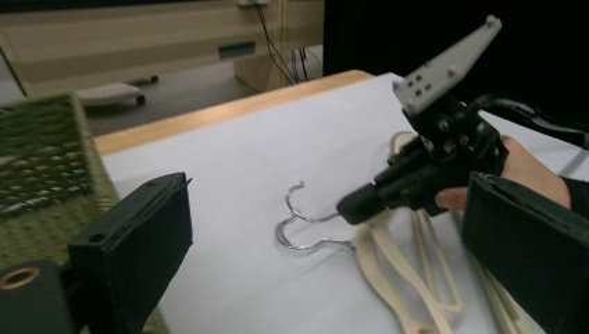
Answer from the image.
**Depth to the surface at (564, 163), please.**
Close to 44.0 cm.

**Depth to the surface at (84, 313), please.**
Close to 5.7 cm.

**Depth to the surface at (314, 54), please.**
Close to 208.4 cm.

